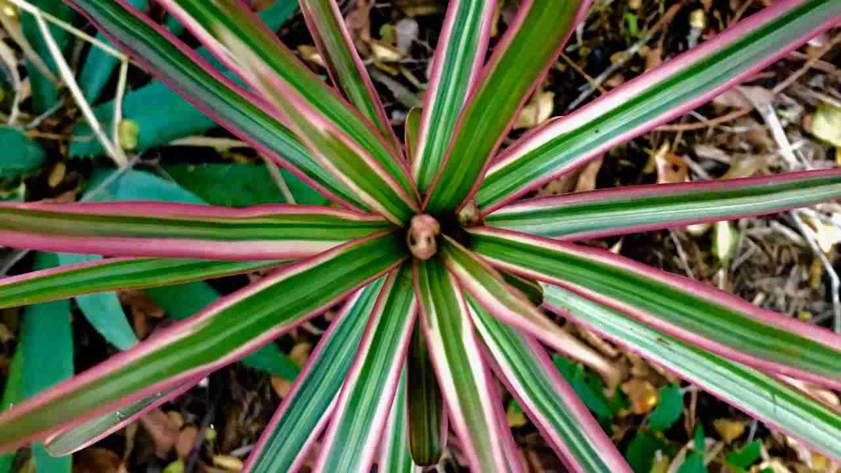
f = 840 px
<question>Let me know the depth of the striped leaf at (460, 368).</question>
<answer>It's about 16.4 in away.</answer>
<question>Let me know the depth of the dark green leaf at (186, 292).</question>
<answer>It's about 25.5 in away.</answer>
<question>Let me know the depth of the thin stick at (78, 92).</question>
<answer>It's about 25.4 in away.</answer>
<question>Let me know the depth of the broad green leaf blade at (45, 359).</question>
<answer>It's about 24.5 in away.</answer>
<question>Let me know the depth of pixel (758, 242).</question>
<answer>It's about 31.8 in away.</answer>
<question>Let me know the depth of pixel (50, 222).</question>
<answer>It's about 15.1 in away.</answer>
